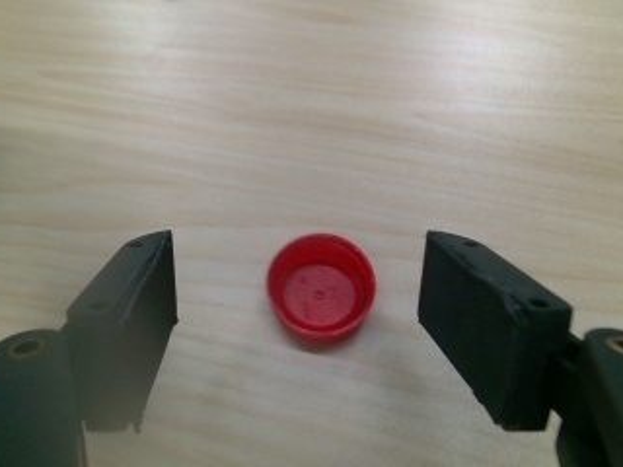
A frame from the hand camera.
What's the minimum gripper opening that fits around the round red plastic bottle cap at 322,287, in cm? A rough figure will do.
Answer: Roughly 3 cm.
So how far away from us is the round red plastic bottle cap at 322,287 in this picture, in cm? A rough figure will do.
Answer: Somewhere near 14 cm.
